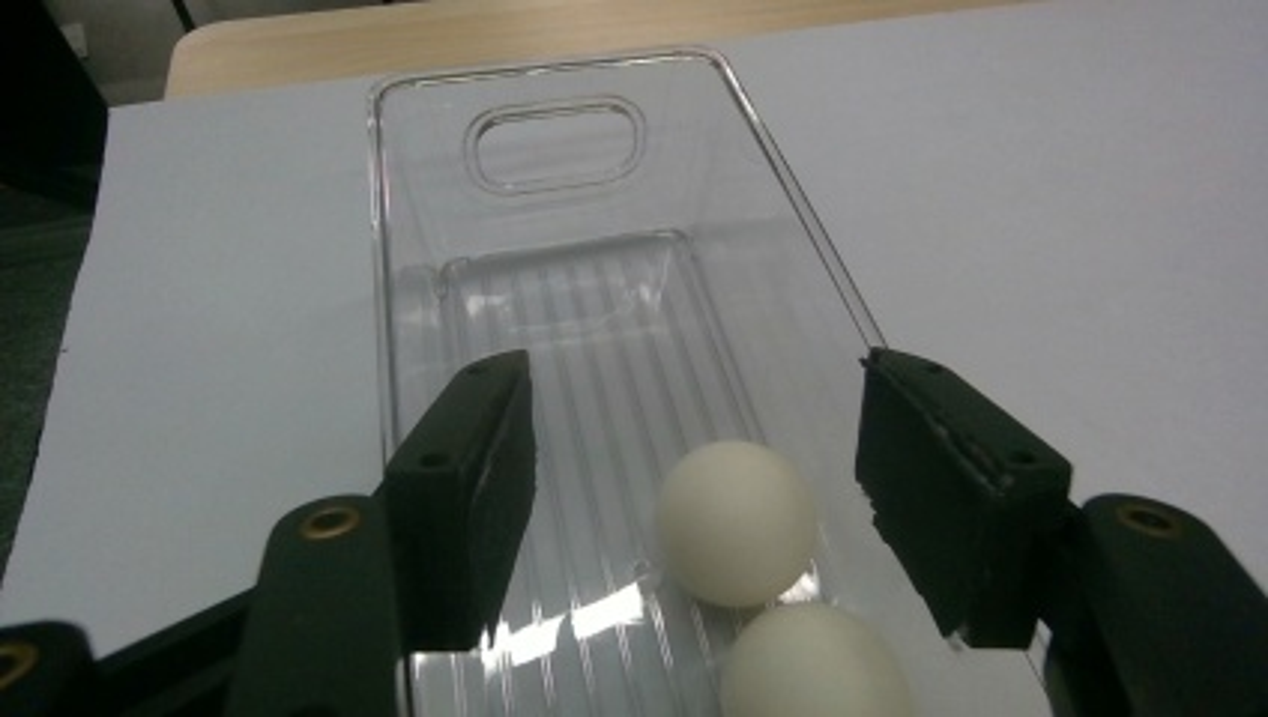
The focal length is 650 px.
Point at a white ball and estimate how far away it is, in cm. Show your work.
Position in the image: (811, 667)
Edge pixels: (728, 660), (892, 660)
Apparent size = 892 - 728 = 164 px
Actual size ~ 3.3 cm
Distance = focal length * actual size / apparent size = 650 * 3.3 / 164 = 13.1 cm
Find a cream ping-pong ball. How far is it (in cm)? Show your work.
Position in the image: (737, 521)
Edge pixels: (737, 443), (737, 604)
Apparent size = 604 - 443 = 161 px
Actual size ~ 3.8 cm
Distance = focal length * actual size / apparent size = 650 * 3.8 / 161 = 15.3 cm
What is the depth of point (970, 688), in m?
0.17
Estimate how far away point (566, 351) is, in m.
0.22
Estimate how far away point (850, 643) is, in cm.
13.1
